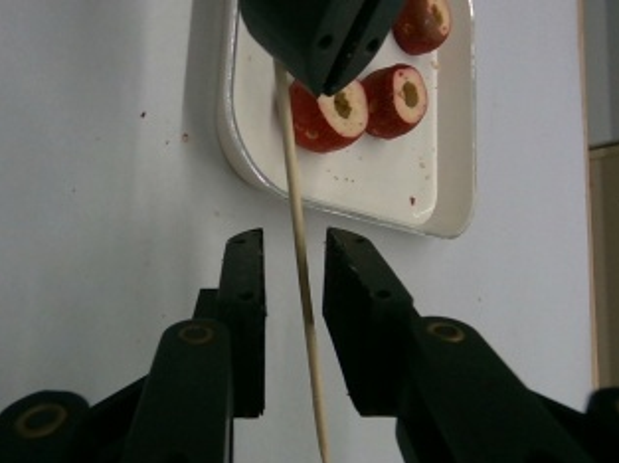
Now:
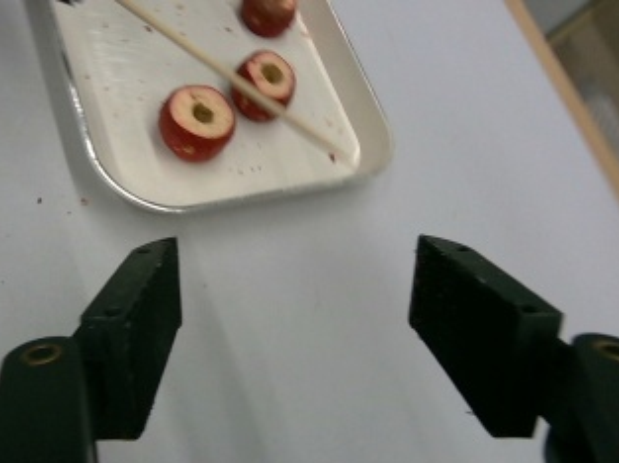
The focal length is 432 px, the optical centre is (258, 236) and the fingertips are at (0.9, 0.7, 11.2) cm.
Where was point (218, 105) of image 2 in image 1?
[358, 104]
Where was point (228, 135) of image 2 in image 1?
[354, 138]
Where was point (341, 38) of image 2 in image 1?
[468, 89]
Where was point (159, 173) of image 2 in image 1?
[267, 140]
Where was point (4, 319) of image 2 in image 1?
[62, 233]
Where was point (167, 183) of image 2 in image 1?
[270, 154]
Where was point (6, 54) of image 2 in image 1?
out of view
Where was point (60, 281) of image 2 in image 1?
[132, 214]
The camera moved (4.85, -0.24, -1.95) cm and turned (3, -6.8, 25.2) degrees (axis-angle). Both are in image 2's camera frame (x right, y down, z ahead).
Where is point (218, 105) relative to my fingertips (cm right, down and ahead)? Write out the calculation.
Match in image 1: (358, 104)
Lens distortion: small
Corrected for the turn = (358, 104) rotated by (-3, 6.8, -25.2) degrees = (347, 83)
Shift in x = 347 - 218 = 129 px
Pixels from centre = 347 - 258 = 89 px
Depth = (focal length * move right - pixels from centre * move ahead) / shift = (432 * 4.85 - 89 * (-1.95)) / 129 = (2095.2 - (-173.55)) / 129 = 2268.75 / 129 = 17.6 cm
Right of the camera = (x - centre x) * depth / focal length = (218 - 258) * 17.6 / 432 = -1.6 cm
Down from the camera = (y - centre y) * depth / focal length = (105 - 236) * 17.6 / 432 = -5.3 cm
From the fingertips = (right, down, depth) - fingertips = (-1.6, -5.3, 17.6) - (0.9, 0.7, 11.2) = (-2.5, -6.0, 6.4) cm
Is that point where the fingertips would close? no
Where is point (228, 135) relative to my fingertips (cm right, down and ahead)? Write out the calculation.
Match in image 1: (354, 138)
Lens distortion: small
Corrected for the turn = (354, 138) rotated by (-3, 6.8, -25.2) degrees = (359, 115)
Shift in x = 359 - 228 = 131 px
Pixels from centre = 359 - 258 = 101 px
Depth = (focal length * move right - pixels from centre * move ahead) / shift = (432 * 4.85 - 101 * (-1.95)) / 131 = (2095.2 - (-196.95)) / 131 = 2292.15 / 131 = 17.5 cm
Right of the camera = (x - centre x) * depth / focal length = (228 - 258) * 17.5 / 432 = -1.2 cm
Down from the camera = (y - centre y) * depth / focal length = (135 - 236) * 17.5 / 432 = -4.1 cm
From the fingertips = (right, down, depth) - fingertips = (-1.2, -4.1, 17.5) - (0.9, 0.7, 11.2) = (-2.1, -4.8, 6.3) cm
Is that point where the fingertips would close? no
